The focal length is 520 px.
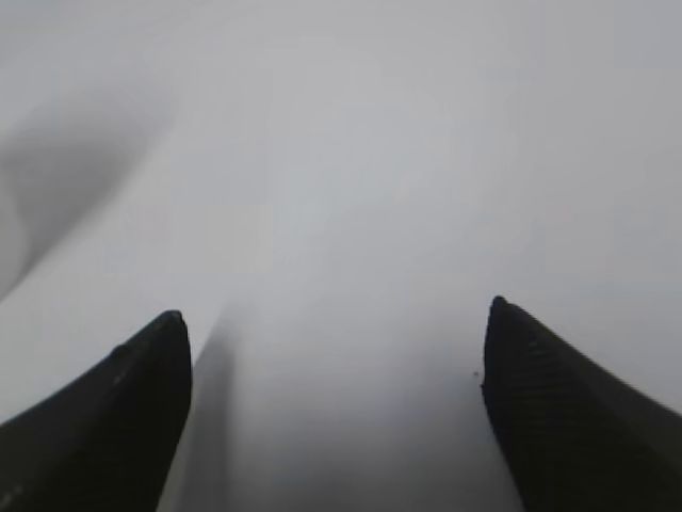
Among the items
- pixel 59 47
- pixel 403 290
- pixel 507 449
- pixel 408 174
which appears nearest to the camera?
pixel 507 449

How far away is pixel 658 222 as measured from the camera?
15.3 cm

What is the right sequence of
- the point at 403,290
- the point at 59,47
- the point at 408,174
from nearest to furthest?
1. the point at 403,290
2. the point at 408,174
3. the point at 59,47

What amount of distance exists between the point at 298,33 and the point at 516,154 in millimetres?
144

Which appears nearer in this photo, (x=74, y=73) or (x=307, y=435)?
(x=307, y=435)

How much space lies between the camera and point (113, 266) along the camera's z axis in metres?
0.161

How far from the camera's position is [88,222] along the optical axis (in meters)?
0.178

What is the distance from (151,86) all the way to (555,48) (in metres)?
0.184

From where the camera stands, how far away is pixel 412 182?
177 millimetres

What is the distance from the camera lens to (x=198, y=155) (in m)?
0.200

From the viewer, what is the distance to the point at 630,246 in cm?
14.7

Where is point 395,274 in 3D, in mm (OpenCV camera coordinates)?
(15, 11, 148)

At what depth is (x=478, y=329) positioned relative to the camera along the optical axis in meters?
0.133

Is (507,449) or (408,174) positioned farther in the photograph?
(408,174)

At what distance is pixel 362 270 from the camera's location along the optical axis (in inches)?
5.93

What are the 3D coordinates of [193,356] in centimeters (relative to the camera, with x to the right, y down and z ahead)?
(-3.9, 3.1, 13.6)

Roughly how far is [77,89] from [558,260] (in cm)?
22.9

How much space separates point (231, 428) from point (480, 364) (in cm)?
6.0

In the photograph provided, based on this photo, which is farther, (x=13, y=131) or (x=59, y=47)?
(x=59, y=47)

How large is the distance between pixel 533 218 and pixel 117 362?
0.398 ft

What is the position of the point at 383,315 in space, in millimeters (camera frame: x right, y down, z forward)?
(11, 21, 138)

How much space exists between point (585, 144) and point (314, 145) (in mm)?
96

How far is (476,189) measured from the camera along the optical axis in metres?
0.171
